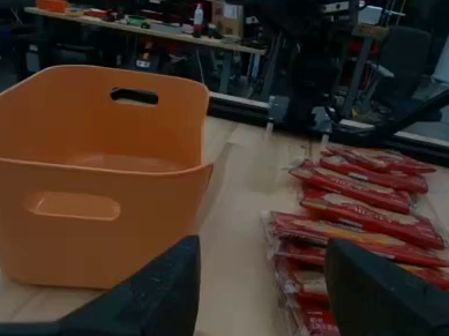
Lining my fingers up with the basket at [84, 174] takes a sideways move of 10 cm left.
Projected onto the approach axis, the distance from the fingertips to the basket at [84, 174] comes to 13 cm.
